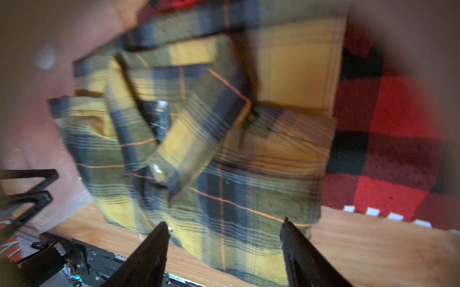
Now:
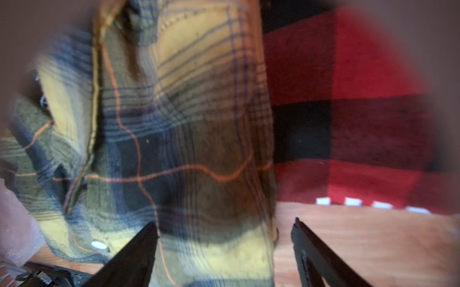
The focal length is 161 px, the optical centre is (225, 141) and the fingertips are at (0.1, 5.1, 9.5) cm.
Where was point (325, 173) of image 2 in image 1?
[355, 186]
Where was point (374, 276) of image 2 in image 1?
[381, 281]
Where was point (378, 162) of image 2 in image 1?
[397, 181]
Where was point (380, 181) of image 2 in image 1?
[397, 196]
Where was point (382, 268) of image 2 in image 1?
[389, 276]
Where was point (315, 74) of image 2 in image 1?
[359, 114]
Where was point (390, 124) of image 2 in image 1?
[409, 155]
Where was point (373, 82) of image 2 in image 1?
[401, 125]
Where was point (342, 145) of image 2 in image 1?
[372, 165]
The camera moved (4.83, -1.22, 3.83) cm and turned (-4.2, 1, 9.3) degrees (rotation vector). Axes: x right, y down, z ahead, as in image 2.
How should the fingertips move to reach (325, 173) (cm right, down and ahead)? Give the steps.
Match in image 1: (355, 186)
Lens distortion: small
Without the rotation = (355, 186) rotated by (4.2, -1, -9.3) degrees = (353, 152)
Parallax in x = 353 - 325 = 28 px
Pixels from centre = 353 - 225 = 128 px
Depth = (focal length * move right - pixels from centre * move ahead) / parallax = (161 * 4.83 - 128 * 3.83) / 28 = (777.63 - 490.24) / 28 = 287.39 / 28 = 10.3 cm
Right of the camera = (x - centre x) * depth / focal length = (325 - 225) * 10.3 / 161 = 6.4 cm
Down from the camera = (y - centre y) * depth / focal length = (173 - 141) * 10.3 / 161 = 2.0 cm
Offset = (right, down, depth) - fingertips = (6.4, 2.0, 10.3) - (0.1, 5.1, 9.5) = (6.3, -3.1, 0.8) cm
Between the fingers? no
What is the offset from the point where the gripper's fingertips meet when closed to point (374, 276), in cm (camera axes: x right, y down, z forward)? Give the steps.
Match in image 1: (381, 281)
Lens distortion: small
Without the rotation = (381, 281) rotated by (4.2, -1, -9.3) degrees = (386, 235)
Parallax in y = 235 - 276 = -41 px
Pixels from centre = 235 - 141 = 94 px
Depth = (focal length * move down - pixels from centre * move ahead) / parallax = (161 * (-1.22) - 94 * 3.83) / (-41) = (-196.42 - 360.02) / (-41) = -556.44 / (-41) = 13.6 cm
Right of the camera ≈ 12.6 cm
Down from the camera ≈ 10.6 cm
Offset = (right, down, depth) - fingertips = (12.6, 10.6, 13.6) - (0.1, 5.1, 9.5) = (12.5, 5.5, 4.1) cm
Between the fingers? no
